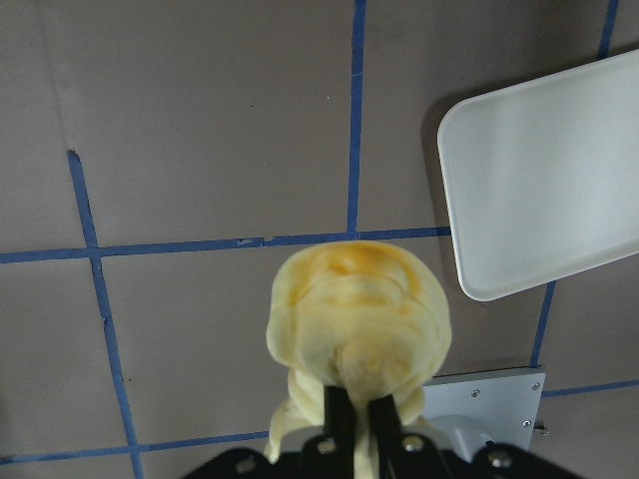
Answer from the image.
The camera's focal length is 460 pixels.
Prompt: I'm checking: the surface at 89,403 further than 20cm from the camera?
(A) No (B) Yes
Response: (B)

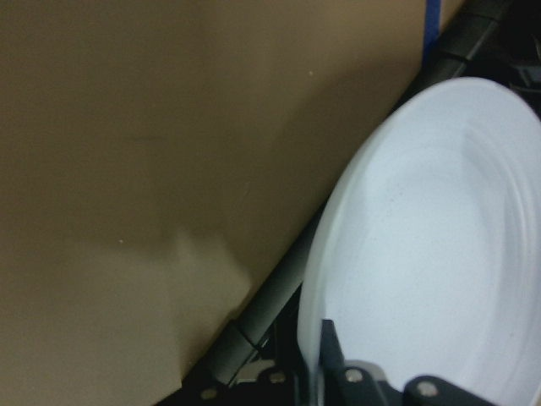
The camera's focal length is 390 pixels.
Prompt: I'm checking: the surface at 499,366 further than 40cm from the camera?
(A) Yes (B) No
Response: (B)

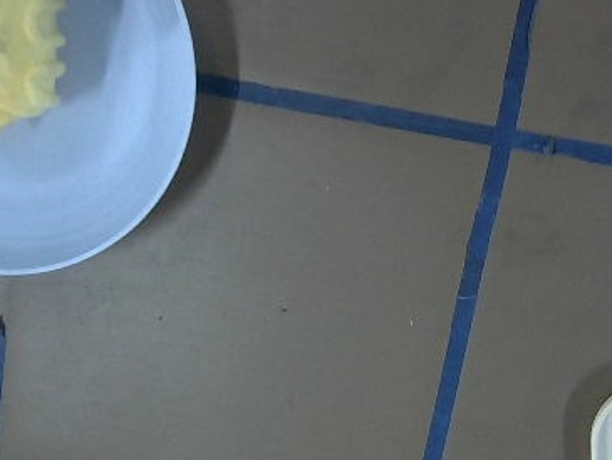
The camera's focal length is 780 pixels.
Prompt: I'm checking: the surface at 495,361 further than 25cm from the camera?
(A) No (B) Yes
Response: (B)

